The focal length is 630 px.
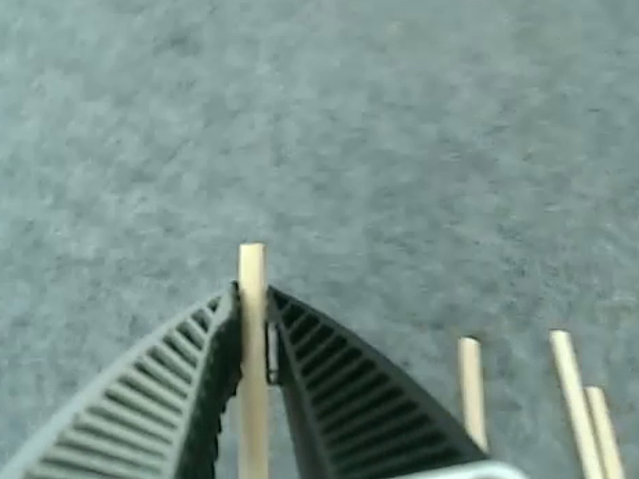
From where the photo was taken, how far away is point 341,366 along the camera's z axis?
10.5cm

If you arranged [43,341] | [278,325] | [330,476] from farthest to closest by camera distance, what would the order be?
[43,341] > [278,325] > [330,476]

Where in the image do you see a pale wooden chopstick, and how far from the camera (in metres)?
[251, 435], 0.134 metres

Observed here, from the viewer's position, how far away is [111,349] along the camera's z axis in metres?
0.20

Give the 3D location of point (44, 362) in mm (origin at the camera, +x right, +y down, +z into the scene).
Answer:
(-82, 37, 189)

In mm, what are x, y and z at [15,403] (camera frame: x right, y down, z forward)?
(-88, 47, 183)

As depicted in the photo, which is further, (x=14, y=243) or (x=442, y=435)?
(x=14, y=243)

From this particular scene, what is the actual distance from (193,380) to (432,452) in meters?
0.04

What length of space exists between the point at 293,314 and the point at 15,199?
12.2cm

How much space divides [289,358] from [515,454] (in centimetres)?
15.5

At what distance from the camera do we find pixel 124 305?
0.655 ft

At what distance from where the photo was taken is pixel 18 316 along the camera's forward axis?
0.622 feet

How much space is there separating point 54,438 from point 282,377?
41 mm

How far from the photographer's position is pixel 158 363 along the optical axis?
0.339 ft

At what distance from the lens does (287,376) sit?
0.362 ft

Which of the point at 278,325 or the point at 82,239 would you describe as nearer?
the point at 278,325

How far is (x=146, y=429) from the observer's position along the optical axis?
0.09 metres

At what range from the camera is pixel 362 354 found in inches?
4.14
